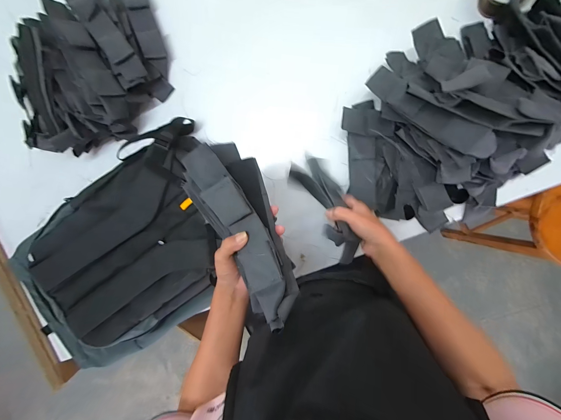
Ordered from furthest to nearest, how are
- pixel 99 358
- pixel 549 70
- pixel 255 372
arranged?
pixel 99 358
pixel 549 70
pixel 255 372

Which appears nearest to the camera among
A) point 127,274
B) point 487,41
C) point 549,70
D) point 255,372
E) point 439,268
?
point 255,372

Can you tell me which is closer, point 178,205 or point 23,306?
point 178,205

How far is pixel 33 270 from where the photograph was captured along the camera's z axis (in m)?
0.534

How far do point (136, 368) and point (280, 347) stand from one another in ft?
7.289

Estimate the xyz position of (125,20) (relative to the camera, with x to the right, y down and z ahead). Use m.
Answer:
(-0.308, -0.378, 0.481)

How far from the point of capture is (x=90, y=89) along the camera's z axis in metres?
0.434

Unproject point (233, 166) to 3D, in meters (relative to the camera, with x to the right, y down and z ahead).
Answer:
(-0.061, -0.056, 0.312)

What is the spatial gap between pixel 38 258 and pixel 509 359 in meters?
2.008

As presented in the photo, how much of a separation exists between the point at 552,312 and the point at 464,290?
1.539 feet

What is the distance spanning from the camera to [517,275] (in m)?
1.203

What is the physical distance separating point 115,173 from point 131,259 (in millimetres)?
186

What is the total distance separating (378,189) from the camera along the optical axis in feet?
1.555

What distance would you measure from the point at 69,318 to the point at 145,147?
439 mm

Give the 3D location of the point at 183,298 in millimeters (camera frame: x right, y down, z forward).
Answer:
(-211, 193, 524)

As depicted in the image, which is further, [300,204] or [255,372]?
[300,204]

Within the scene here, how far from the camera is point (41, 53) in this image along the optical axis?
16.30 inches

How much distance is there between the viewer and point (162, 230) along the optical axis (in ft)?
1.663

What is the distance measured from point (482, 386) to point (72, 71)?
30.13 inches

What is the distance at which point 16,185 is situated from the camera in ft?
2.133

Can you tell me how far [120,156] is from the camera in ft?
1.483

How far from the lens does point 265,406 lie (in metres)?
0.201

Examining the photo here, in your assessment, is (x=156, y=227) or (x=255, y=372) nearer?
(x=255, y=372)
